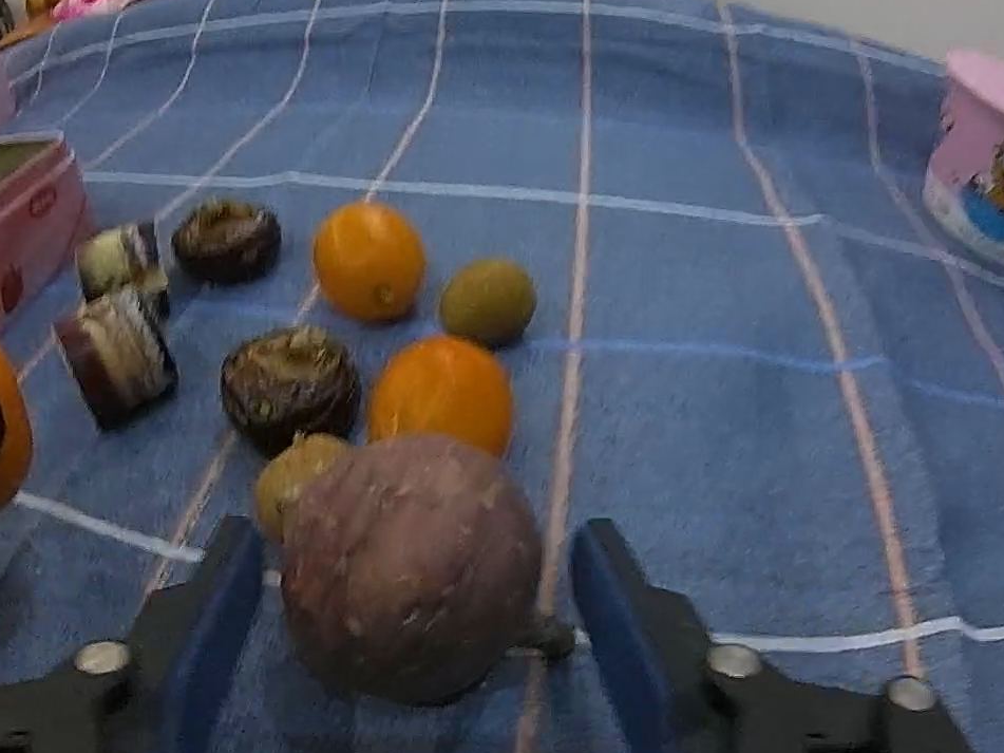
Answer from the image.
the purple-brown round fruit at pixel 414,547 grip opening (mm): 42
